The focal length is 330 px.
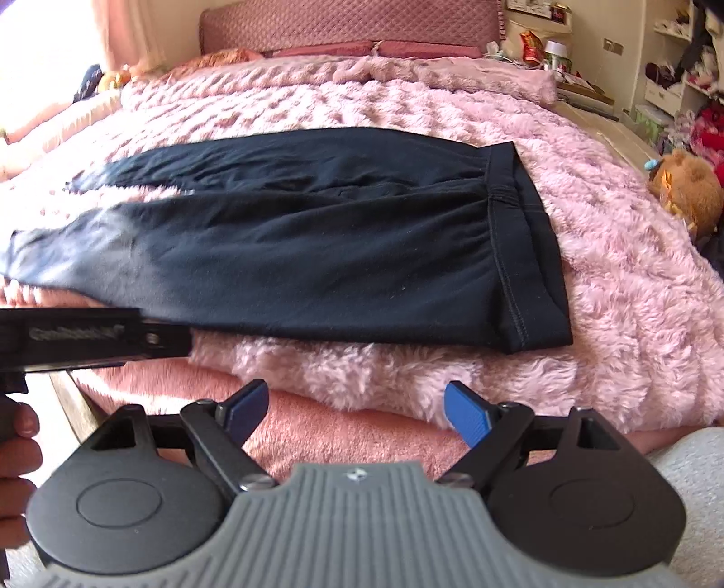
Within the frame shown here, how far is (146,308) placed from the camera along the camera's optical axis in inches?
10.36

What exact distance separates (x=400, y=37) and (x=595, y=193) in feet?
6.256

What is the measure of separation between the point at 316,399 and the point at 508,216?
0.240 m

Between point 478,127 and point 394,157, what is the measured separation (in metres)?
0.220

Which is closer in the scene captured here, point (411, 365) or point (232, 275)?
point (411, 365)

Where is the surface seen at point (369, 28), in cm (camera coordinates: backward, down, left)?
(-155.2, -168.2, -7.4)

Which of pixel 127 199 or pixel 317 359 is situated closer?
pixel 317 359

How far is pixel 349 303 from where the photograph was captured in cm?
25.1

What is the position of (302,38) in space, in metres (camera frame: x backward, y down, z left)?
(-1.644, -1.702, 0.353)

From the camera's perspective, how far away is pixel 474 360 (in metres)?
0.211

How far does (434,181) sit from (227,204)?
0.783 feet

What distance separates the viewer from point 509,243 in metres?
0.272

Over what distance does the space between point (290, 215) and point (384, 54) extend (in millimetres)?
1684

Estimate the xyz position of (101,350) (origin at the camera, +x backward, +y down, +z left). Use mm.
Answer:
(-99, 17, 95)

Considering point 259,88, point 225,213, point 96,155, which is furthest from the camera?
point 259,88

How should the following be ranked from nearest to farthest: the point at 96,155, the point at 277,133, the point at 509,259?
the point at 509,259 → the point at 277,133 → the point at 96,155

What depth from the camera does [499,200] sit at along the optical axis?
0.317 metres

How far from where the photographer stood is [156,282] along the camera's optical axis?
0.284 metres

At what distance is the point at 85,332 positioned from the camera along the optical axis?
0.309 feet

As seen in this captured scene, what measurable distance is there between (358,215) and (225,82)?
1.049 metres

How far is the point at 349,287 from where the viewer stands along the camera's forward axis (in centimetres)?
26.4

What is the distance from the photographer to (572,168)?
0.385 m
